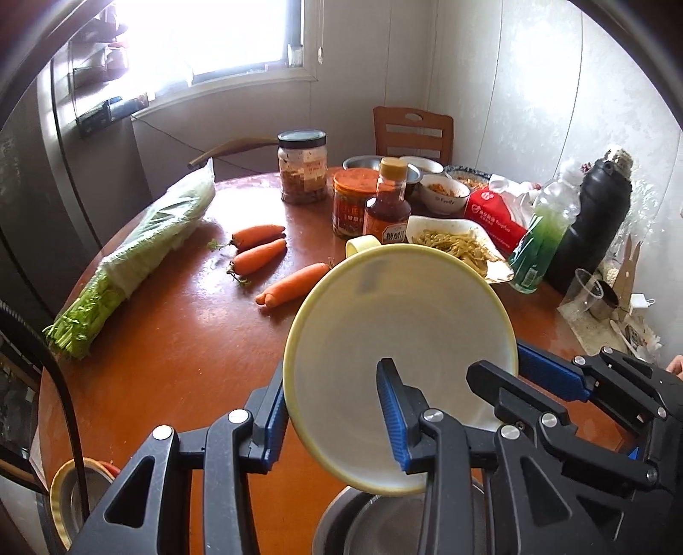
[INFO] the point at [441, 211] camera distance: 47.6 centimeters
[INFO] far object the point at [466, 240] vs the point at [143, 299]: The point at [466, 240]
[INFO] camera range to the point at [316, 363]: 11.5 centimeters
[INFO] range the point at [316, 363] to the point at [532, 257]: 37.3 centimeters
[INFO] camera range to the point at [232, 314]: 31.5 centimeters
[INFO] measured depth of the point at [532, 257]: 31.4 centimeters
